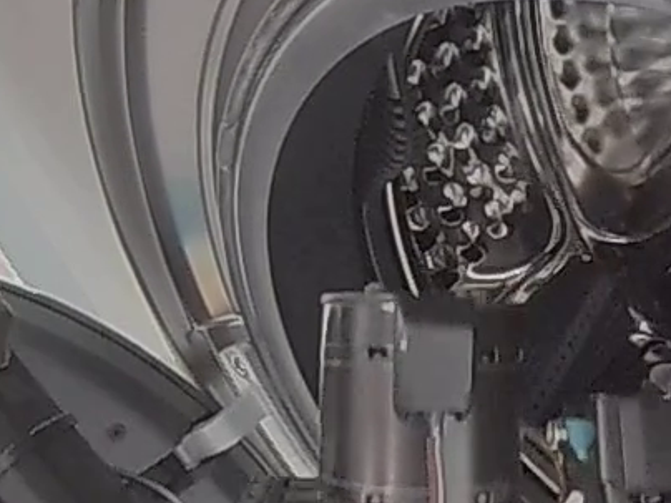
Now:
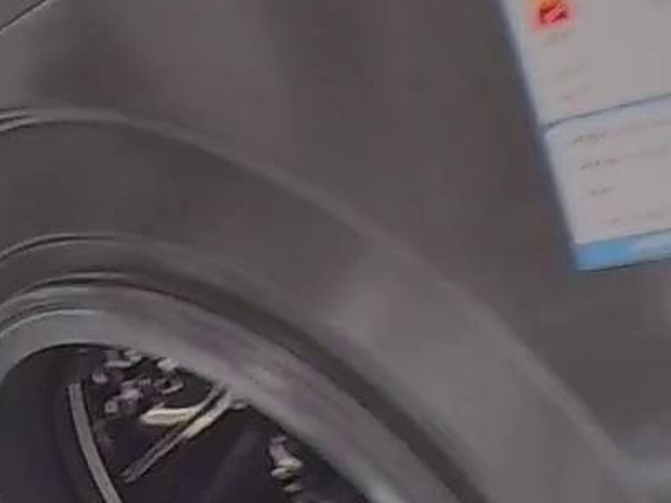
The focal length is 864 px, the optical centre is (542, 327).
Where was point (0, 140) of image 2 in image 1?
out of view
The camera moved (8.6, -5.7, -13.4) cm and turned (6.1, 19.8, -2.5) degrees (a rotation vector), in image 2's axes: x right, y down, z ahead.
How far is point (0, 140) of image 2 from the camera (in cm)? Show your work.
In image 1: out of view, so can't triangulate
Depth by eye: about 26.5 cm
